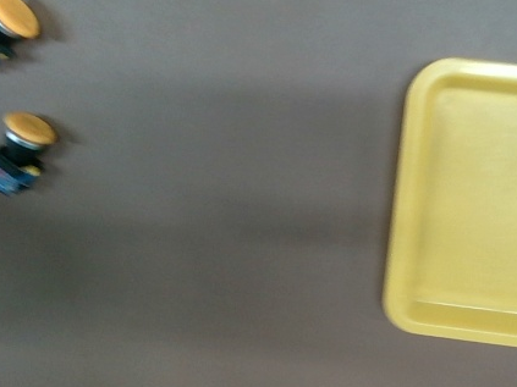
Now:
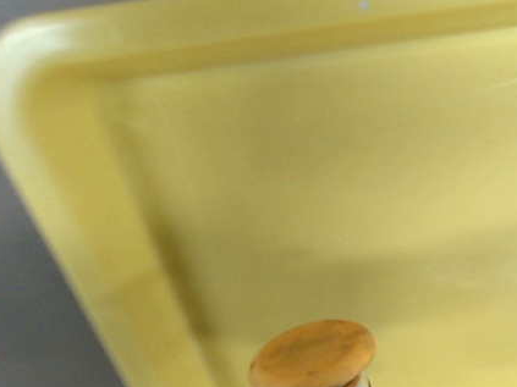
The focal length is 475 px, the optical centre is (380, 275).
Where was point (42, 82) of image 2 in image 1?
[439, 81]
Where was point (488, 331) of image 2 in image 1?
out of view
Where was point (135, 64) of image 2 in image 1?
[470, 83]
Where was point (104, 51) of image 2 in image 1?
[467, 76]
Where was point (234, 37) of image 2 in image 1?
out of view
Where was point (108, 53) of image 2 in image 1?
[468, 77]
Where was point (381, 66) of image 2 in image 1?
out of view
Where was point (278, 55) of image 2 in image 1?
out of view
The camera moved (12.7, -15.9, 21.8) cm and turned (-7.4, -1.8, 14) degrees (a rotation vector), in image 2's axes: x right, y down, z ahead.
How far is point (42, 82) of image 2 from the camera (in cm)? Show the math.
Same point in image 1: (439, 81)
Lens distortion: small
With the camera's turn undone = (439, 81) rotated by (7.4, 1.8, -14) degrees = (399, -6)
Parallax in x = 399 - 42 = 357 px
Pixels from centre = 399 - 380 = 19 px
Depth = (focal length · move right - pixels from centre · move ahead) / parallax = (475 · 12.7 - 19 · 21.8) / 357 = (6032.5 - 414.2) / 357 = 5618.3 / 357 = 15.7 cm
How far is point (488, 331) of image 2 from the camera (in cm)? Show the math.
Same point in image 1: out of view, so can't triangulate
Estimated depth ≈ 24.1 cm
